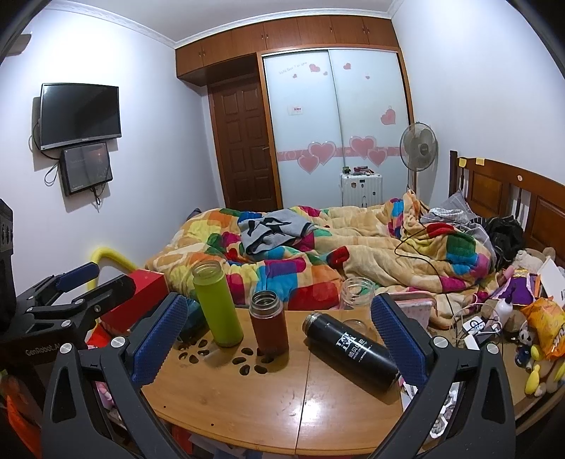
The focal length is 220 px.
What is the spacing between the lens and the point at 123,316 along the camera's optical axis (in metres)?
0.531

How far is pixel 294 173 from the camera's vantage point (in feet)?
7.393

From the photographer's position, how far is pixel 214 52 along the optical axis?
1.719 m

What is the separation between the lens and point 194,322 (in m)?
0.425

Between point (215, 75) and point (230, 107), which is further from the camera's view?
point (230, 107)

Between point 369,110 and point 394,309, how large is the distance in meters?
2.338

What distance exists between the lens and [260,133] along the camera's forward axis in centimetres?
264.2

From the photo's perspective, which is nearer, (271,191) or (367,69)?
(367,69)

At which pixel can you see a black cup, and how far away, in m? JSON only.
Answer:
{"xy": [353, 350], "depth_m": 0.300}

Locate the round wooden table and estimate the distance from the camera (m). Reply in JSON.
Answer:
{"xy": [247, 399], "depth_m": 0.284}

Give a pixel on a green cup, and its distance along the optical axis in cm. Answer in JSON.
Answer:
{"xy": [217, 305], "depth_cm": 36.7}

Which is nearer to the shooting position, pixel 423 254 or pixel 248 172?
pixel 423 254

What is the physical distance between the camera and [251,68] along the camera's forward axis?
83.76 inches

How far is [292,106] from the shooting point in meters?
1.970

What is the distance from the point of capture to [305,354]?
37.0 centimetres

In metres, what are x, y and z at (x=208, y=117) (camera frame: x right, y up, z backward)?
(-0.962, 1.631, -2.633)

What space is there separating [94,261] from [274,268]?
3.966ft

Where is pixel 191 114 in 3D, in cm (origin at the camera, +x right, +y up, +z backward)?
(-108.8, 152.1, -231.5)

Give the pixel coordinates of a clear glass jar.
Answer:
(355, 295)

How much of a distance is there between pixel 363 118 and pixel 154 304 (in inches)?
90.21

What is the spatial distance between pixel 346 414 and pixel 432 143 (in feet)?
6.454

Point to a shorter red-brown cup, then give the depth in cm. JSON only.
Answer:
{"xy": [268, 327], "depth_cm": 34.3}
